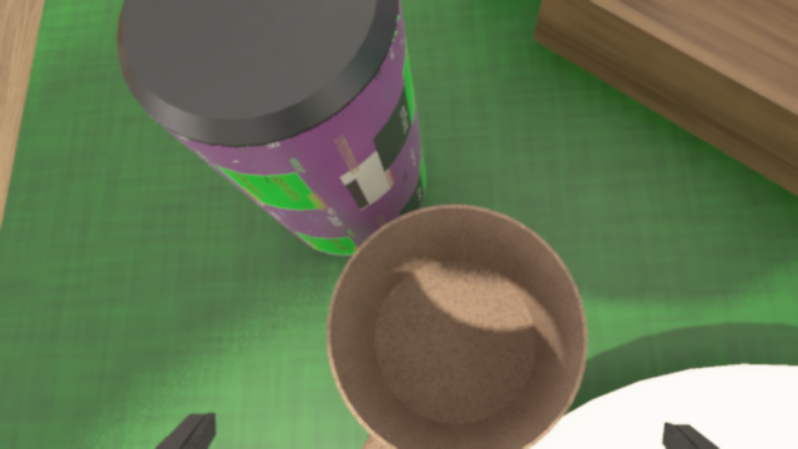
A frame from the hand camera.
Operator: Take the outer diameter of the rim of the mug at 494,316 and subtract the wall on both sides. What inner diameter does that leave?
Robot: 7.1cm.
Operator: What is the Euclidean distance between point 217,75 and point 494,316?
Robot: 14.0cm.
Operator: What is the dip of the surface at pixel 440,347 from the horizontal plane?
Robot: 0°.
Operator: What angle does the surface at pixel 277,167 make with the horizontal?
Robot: 90°.
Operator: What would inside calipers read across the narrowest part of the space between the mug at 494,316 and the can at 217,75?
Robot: 1.0cm.
